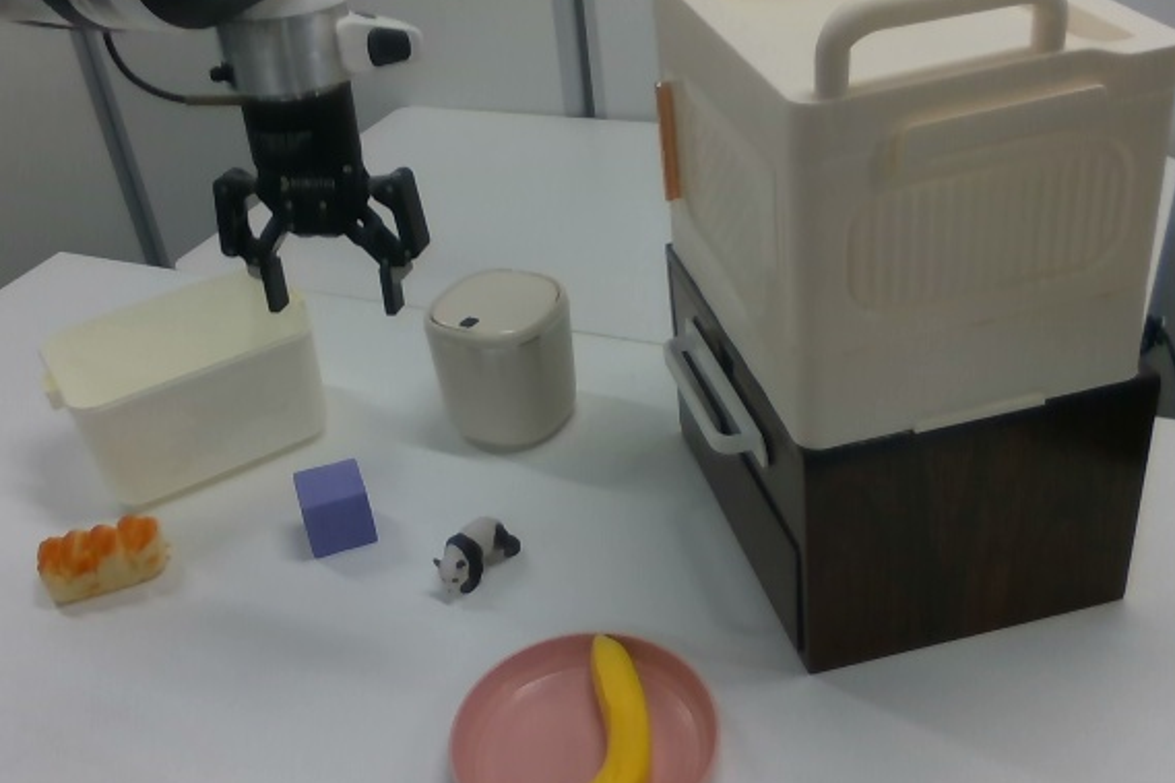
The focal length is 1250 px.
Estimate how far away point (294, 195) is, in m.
0.87
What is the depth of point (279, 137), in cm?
82.6
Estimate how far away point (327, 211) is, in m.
0.86
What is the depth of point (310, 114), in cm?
82.1
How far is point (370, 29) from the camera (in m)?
0.82
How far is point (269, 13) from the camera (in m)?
0.78
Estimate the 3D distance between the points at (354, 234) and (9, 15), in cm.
25.1
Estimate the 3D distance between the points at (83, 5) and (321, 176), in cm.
19.1
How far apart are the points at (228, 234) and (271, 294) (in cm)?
5.3
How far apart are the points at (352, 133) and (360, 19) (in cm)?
7.5
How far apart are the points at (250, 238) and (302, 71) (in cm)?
16.1
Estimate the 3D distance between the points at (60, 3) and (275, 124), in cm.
14.7
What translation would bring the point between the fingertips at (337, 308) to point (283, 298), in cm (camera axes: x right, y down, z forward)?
-4.2, -0.8, 1.1
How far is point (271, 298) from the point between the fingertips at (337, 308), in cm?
4.9
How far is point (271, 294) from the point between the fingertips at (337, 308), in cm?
4.9
